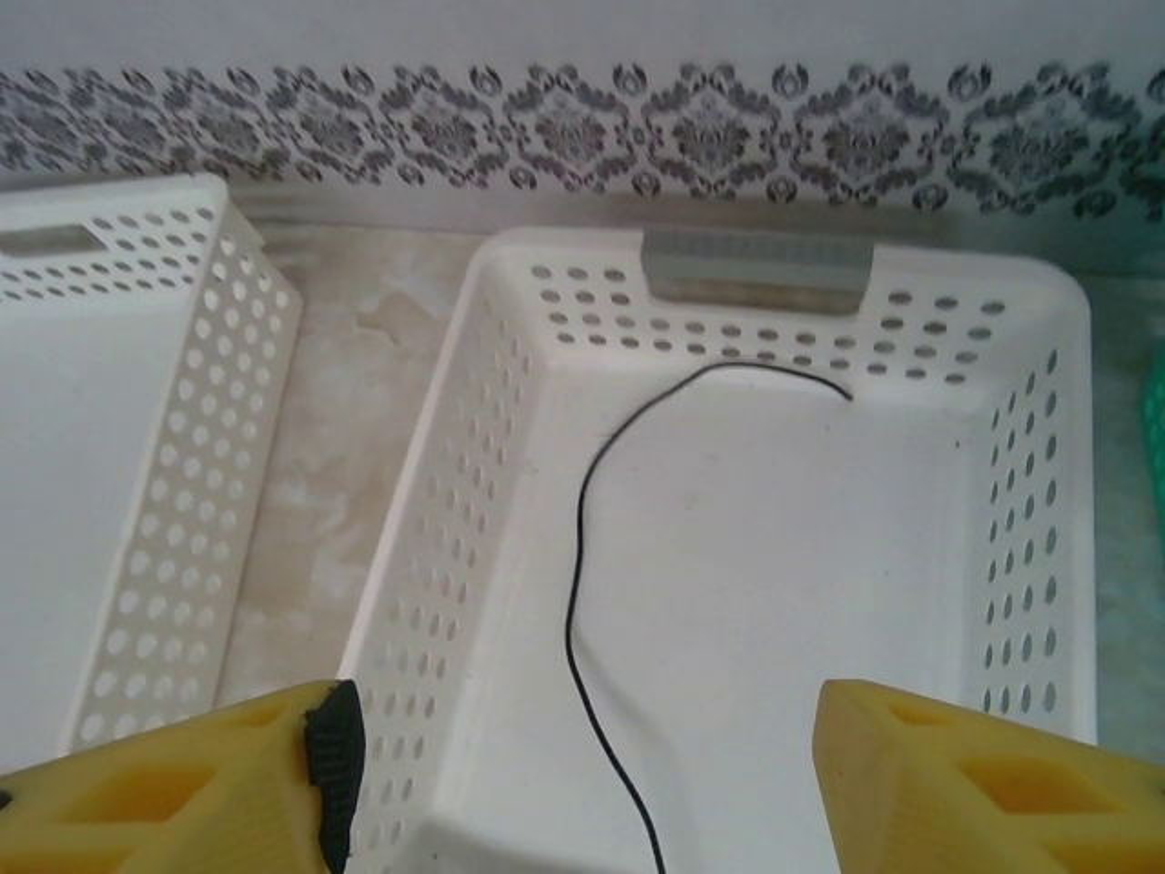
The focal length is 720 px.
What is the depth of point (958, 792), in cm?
6.3
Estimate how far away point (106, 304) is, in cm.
40.4
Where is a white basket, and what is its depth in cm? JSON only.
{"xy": [790, 536], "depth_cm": 28.9}
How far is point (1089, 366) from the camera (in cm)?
21.2
